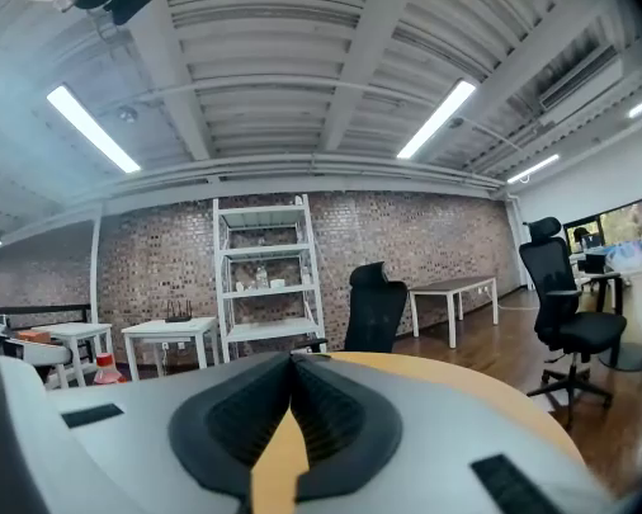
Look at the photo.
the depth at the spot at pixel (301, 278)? approximately 2.44 metres
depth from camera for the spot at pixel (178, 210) approximately 2.21 metres
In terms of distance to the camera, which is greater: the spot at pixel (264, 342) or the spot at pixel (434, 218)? the spot at pixel (434, 218)
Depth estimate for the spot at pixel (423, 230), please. approximately 3.18 metres
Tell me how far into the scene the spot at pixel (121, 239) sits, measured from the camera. approximately 1.89 metres
